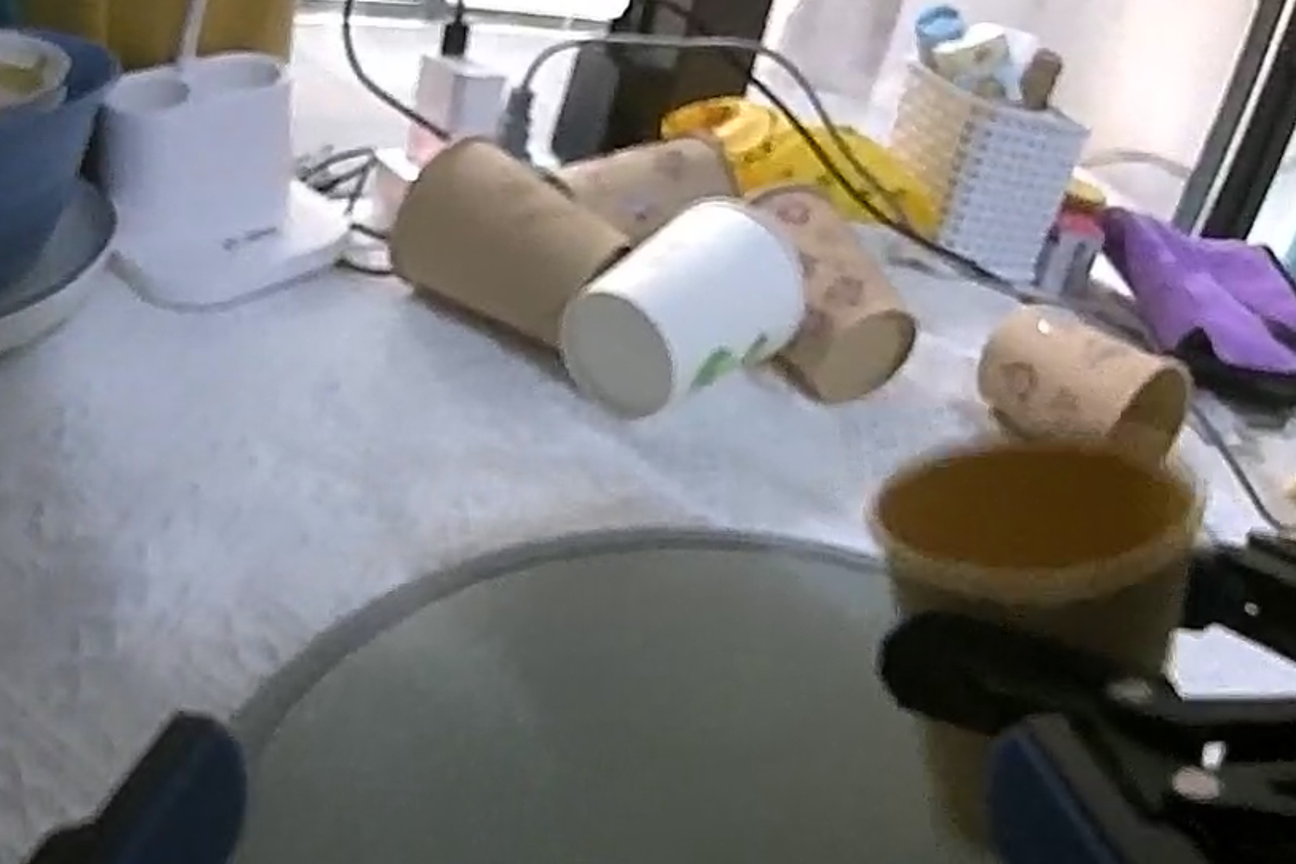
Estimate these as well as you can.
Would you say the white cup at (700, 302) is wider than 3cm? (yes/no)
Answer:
Yes.
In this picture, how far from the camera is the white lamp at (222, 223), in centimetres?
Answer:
38.8cm.
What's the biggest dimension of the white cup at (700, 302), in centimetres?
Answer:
10.0cm.
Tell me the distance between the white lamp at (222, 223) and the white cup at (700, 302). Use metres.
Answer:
0.207m.
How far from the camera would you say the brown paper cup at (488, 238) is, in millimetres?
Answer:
374mm.
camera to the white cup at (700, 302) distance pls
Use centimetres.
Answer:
35.4cm.
